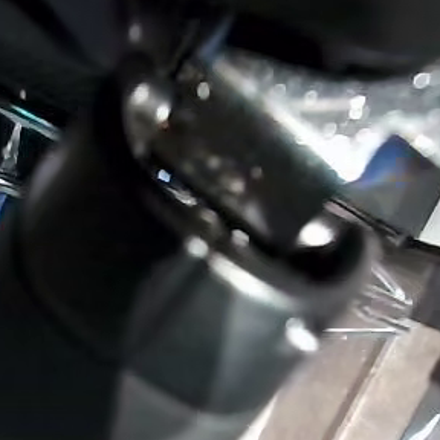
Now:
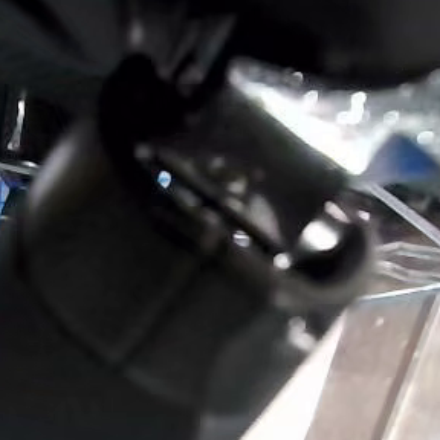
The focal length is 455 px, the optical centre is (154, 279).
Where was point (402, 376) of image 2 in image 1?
[357, 388]
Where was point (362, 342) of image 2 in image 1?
[327, 355]
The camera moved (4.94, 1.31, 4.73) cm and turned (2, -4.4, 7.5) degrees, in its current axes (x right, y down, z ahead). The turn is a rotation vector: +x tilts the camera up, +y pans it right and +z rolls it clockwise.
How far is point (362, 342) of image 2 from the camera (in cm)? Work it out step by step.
In image 1: (327, 355)
Lens distortion: small
Without the rotation = (327, 355) rotated by (-2, 4.4, -7.5) degrees = (379, 348)
Shift in x = 379 − 362 = 17 px
Pixels from centre = 379 − 154 = 225 px
Depth = (focal length × move right − pixels from centre × move ahead) / shift = (455 × 4.94 − 225 × 4.73) / 17 = (2247.7 − 1064.25) / 17 = 1183.45 / 17 = 69.6 cm
